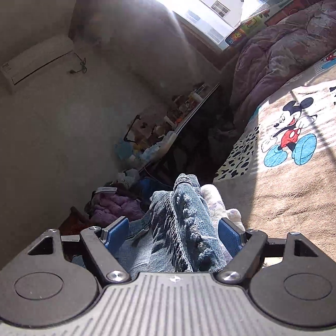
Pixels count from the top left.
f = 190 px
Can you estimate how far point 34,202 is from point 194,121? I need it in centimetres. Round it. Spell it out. one hundred forty-four centimetres
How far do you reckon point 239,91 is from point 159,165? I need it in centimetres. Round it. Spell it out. seventy-six centimetres
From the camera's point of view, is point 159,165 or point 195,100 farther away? point 195,100
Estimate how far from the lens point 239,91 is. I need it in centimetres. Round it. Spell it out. one hundred twenty-one centimetres
